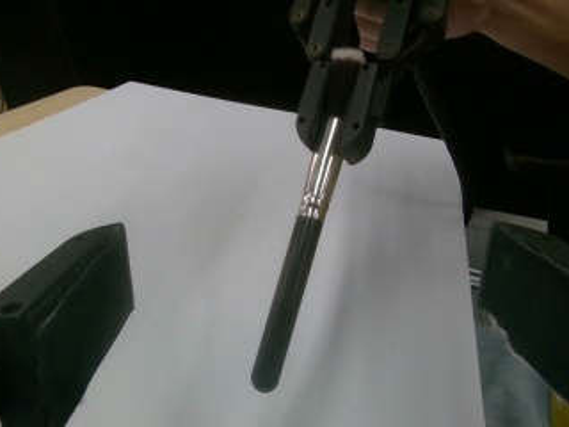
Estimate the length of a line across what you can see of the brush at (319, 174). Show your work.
Physical size ≈ 14.8 cm
Opposite edges: (265, 392), (351, 49)
Apparent size = √((351 − 265)² + (392 − 49)²) = 354 px
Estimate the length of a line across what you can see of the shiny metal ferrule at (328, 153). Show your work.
Physical size ≈ 4.5 cm
Opposite edges: (310, 216), (339, 119)
Apparent size = √((339 − 310)² + (216 − 119)²) = 101 px
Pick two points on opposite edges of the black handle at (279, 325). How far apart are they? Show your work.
Physical size ≈ 7.1 cm
Opposite edges: (261, 389), (309, 220)
Apparent size = √((309 − 261)² + (389 − 220)²) = 176 px
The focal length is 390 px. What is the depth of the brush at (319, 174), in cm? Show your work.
Depth = focal length × physical size / apparent size = 390 × 14.8 / 354 = 16.3 cm
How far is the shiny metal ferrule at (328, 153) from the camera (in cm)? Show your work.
Depth = focal length × physical size / apparent size = 390 × 4.5 / 101 = 17.4 cm
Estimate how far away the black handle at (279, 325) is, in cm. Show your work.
Depth = focal length × physical size / apparent size = 390 × 7.1 / 176 = 15.7 cm
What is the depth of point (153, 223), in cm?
32.4
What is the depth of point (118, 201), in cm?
34.6
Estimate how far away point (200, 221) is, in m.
0.331
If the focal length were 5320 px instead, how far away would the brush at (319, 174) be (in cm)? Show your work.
Depth = focal length × physical size / apparent size = 5320 × 14.8 / 354 = 222.4 cm
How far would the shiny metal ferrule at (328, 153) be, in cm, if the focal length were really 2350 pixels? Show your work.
Depth = focal length × physical size / apparent size = 2350 × 4.5 / 101 = 104.7 cm
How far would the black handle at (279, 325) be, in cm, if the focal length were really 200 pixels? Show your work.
Depth = focal length × physical size / apparent size = 200 × 7.1 / 176 = 8.1 cm
